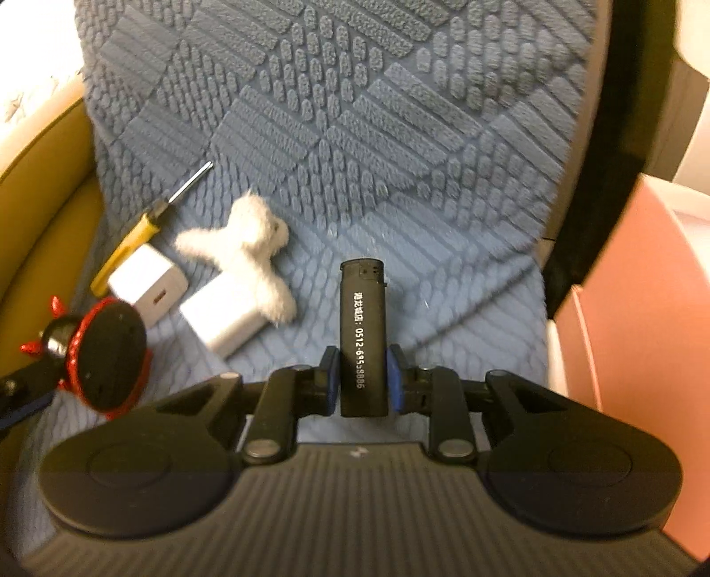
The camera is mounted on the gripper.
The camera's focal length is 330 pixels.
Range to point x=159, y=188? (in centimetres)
22.1 cm
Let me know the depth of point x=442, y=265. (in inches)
8.0 in
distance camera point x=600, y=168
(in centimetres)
13.4 cm
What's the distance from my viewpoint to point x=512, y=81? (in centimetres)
12.8 cm
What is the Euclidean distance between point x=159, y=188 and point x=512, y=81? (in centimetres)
25.1 cm
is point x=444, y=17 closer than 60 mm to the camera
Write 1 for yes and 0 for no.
0
